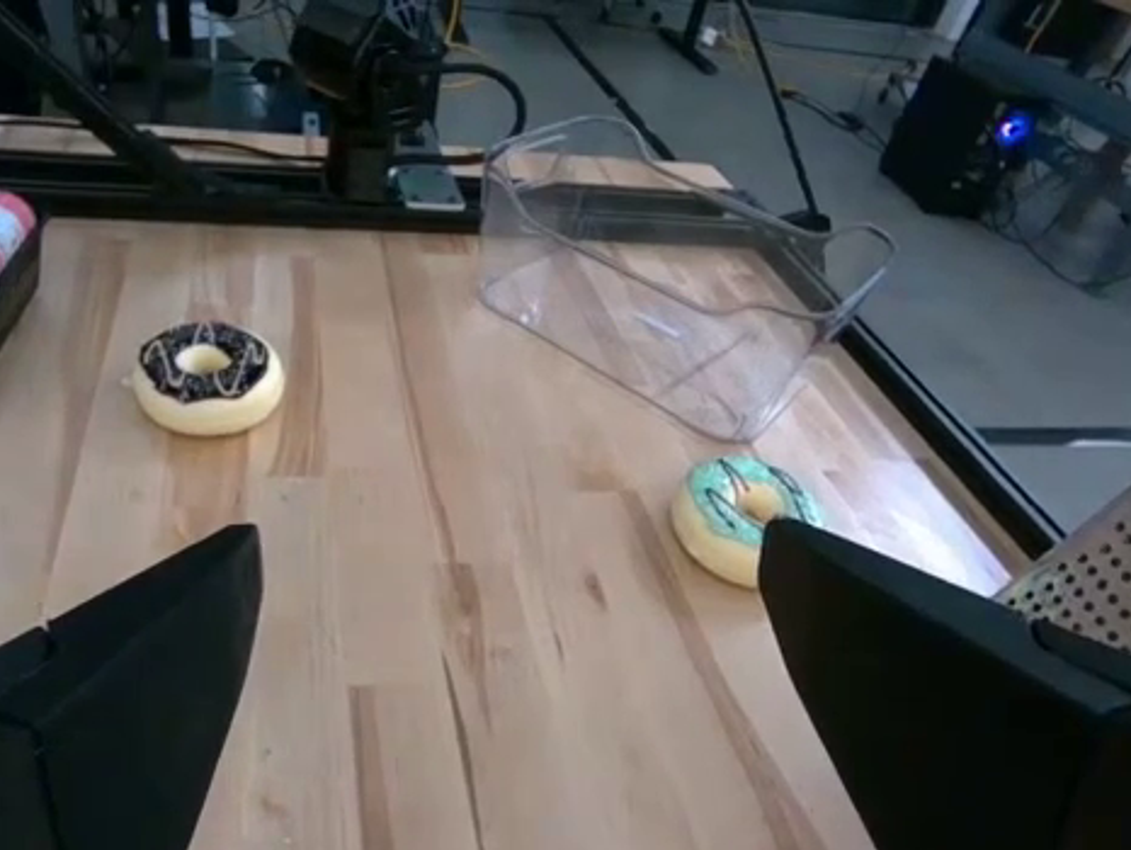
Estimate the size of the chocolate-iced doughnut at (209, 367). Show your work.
Physical span ≈ 8.0 cm
Edges: (134, 377), (282, 377)
Span in pixels = 282 - 134 = 148 px
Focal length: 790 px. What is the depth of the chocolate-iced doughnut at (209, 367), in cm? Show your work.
Distance from the camera = focal length * physical span / span in pixels = 790 * 8.0 / 148 = 42.7 cm
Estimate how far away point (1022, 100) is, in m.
2.985
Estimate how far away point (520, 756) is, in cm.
33.1
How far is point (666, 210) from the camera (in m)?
0.734
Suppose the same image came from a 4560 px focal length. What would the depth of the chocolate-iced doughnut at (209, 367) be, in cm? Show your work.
Distance from the camera = focal length * physical span / span in pixels = 4560 * 8.0 / 148 = 246.5 cm
